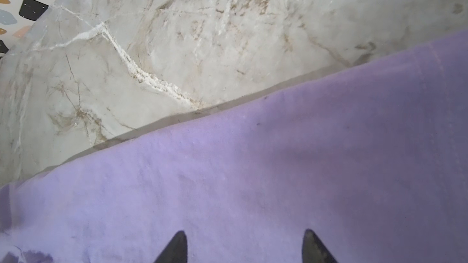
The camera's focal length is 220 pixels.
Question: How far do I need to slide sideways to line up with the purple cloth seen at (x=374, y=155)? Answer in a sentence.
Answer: Seen from the wrist camera, the purple cloth seen at (x=374, y=155) is offset from the fingertips by 6.6 cm right.

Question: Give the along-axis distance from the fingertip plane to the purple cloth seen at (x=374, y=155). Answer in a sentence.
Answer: Looking down the gripper's axis, the fingertips are behind the purple cloth seen at (x=374, y=155) by 2.6 cm.

